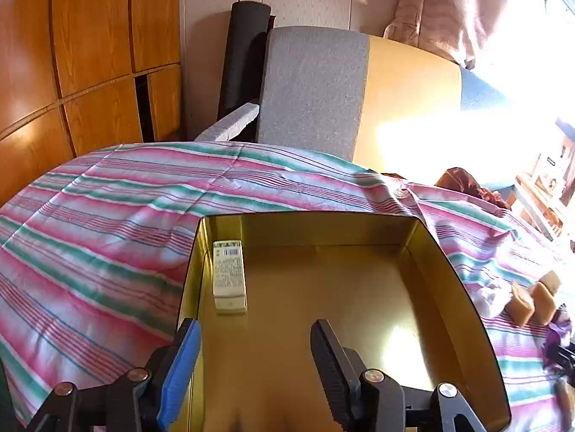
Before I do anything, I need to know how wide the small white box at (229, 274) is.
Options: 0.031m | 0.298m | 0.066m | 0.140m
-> 0.031m
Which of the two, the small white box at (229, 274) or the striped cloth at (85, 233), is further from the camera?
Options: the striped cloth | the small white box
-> the striped cloth
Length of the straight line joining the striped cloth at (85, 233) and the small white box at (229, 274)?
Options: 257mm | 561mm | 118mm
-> 257mm
